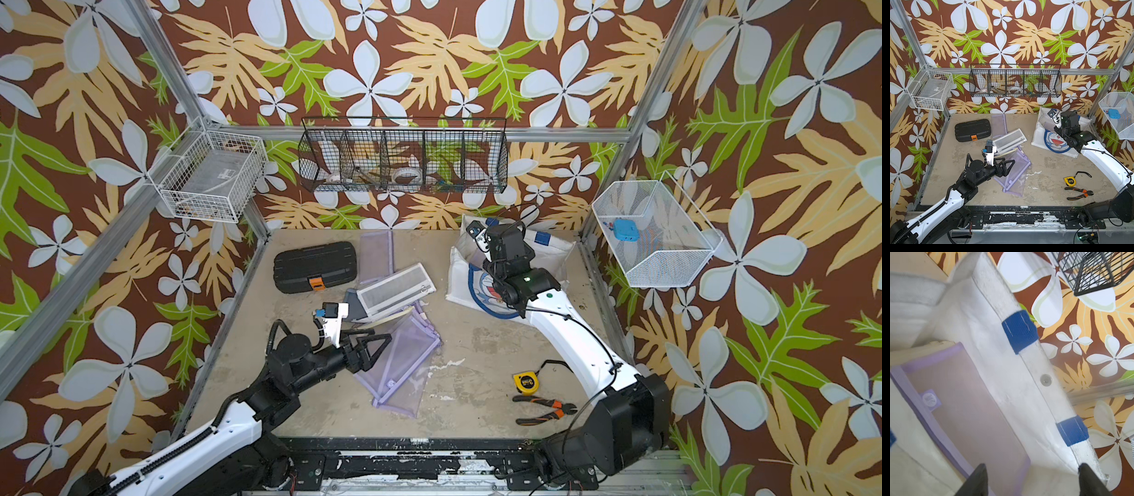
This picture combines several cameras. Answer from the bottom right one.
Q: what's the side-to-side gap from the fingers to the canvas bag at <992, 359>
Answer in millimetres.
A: Probably 57mm to the left.
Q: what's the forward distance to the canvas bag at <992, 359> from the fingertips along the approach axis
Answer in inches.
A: Approx. 5.9in.
